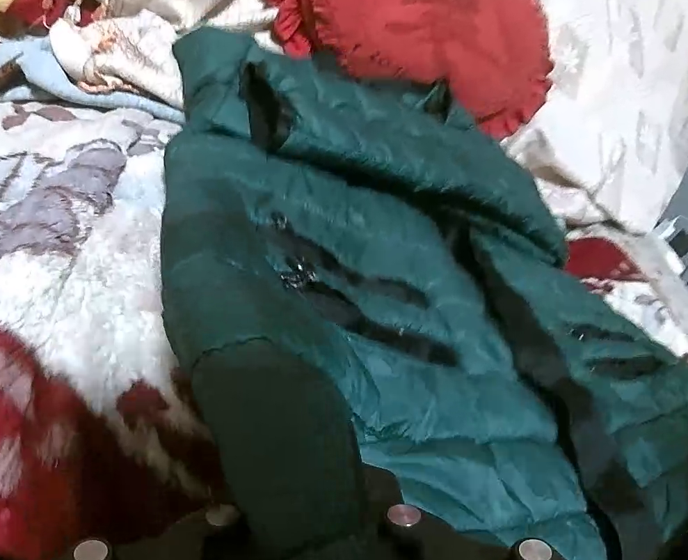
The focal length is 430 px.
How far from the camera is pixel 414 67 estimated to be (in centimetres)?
48.7

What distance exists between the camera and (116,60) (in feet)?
1.024

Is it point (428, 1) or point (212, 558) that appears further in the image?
point (428, 1)

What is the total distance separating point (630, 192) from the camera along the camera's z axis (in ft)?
2.451

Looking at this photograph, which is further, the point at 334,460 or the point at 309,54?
the point at 309,54

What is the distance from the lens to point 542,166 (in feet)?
2.154

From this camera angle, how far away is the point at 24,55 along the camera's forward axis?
277 mm

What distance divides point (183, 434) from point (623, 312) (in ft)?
2.239

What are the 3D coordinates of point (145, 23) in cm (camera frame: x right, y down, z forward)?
(-19.5, -27.4, 35.2)

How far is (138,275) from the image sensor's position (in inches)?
7.56

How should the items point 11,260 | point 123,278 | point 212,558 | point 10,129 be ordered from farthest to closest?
point 10,129 > point 123,278 > point 11,260 > point 212,558

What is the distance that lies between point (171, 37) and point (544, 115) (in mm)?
581

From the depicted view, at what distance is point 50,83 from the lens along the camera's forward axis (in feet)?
0.931

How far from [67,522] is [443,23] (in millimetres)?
584

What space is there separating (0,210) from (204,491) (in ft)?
0.591

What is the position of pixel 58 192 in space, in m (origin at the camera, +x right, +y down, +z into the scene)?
(-0.150, -0.052, 0.189)

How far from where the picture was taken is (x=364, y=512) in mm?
75

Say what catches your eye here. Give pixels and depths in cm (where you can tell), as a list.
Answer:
- green quilted puffer jacket (369, 267)
- red frilled heart cushion (403, 9): 44.0 cm
- cream bedspread (627, 14)
